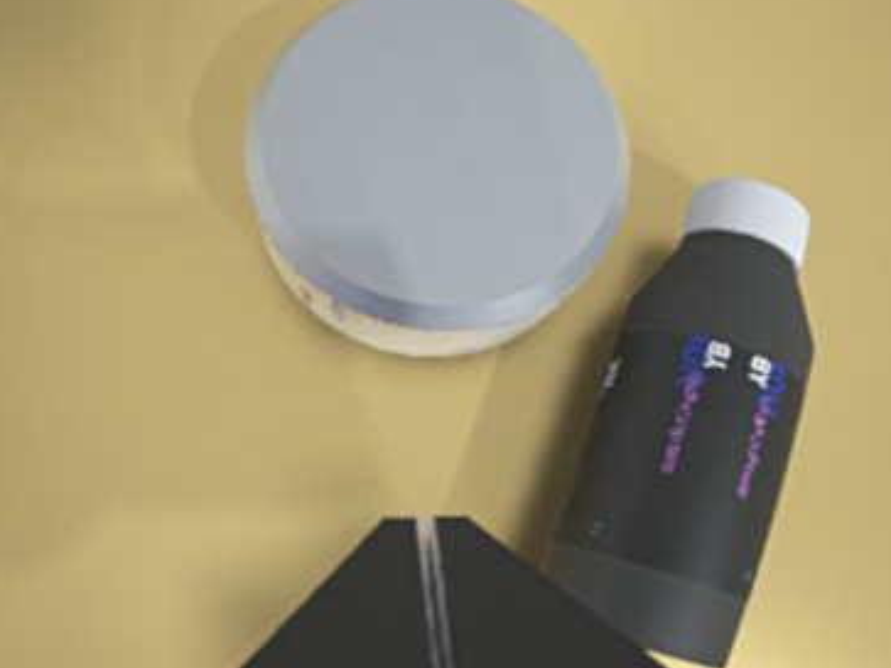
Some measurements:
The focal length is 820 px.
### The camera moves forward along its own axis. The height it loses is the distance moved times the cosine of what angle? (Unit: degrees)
14

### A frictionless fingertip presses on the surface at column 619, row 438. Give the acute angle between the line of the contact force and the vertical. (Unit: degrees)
60

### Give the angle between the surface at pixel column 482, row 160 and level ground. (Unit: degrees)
0

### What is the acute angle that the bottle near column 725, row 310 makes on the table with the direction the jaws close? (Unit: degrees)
68

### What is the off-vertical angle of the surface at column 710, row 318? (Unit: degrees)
62

